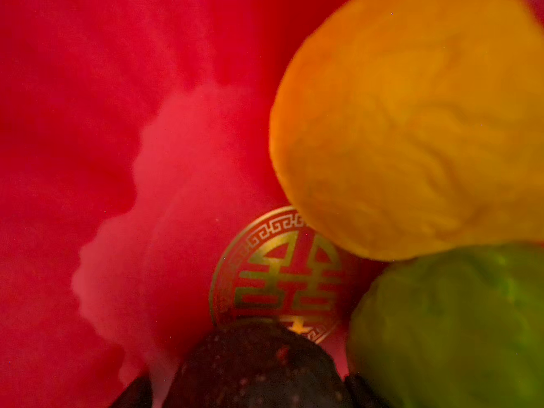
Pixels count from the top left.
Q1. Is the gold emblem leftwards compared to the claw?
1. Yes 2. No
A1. 2

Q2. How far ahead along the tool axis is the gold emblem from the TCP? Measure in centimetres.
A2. 2.0 cm

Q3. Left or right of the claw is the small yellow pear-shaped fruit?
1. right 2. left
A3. 1

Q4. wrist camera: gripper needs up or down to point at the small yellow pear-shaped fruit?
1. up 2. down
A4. 1

